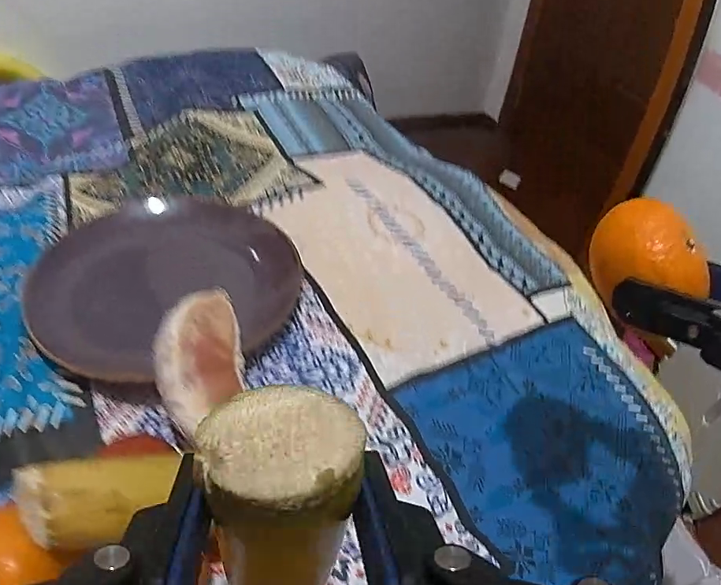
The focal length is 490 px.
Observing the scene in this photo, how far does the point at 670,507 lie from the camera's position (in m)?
0.277

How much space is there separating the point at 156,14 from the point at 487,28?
4.740ft

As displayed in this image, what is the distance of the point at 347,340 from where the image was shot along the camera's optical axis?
31.6 cm

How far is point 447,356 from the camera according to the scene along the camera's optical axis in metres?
0.328

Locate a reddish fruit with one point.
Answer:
[136, 446]

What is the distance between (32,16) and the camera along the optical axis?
0.897m

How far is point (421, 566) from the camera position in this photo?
0.073 meters

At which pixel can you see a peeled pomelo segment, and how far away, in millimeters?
[203, 355], 232 millimeters

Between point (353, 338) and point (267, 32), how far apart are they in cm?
140.1

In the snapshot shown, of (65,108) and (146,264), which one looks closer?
(146,264)

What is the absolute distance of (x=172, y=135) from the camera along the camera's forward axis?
476 millimetres

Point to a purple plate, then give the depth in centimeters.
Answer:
(126,299), 30.2 centimeters

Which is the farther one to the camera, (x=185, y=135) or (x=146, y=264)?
(x=185, y=135)

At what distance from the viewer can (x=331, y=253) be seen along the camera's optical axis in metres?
0.382

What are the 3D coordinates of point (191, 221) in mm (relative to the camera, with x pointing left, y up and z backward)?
(133, 59, -368)

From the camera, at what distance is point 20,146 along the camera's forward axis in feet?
1.381

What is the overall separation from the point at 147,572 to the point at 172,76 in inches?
25.54

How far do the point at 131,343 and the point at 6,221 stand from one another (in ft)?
0.721

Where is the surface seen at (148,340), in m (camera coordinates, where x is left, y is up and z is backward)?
(0.130, -0.028, -0.277)

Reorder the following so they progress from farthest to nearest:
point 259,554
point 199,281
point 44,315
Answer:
point 199,281
point 44,315
point 259,554
